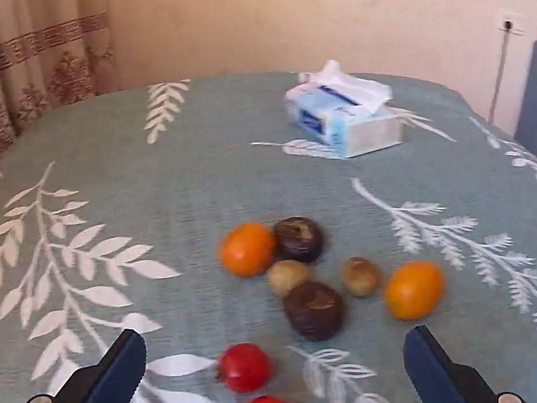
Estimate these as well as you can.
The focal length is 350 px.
Prompt: If the orange located at [414, 289] were pushed sideways until it fit snugly against the dark brown fruit located at [313, 306], which way would it travel in the photo, right or left?
Response: left

Prompt: Would the dark brown fruit located at [313, 306] have to move rightward in the image to sit directly above or below the orange located at [414, 289]?
Response: yes

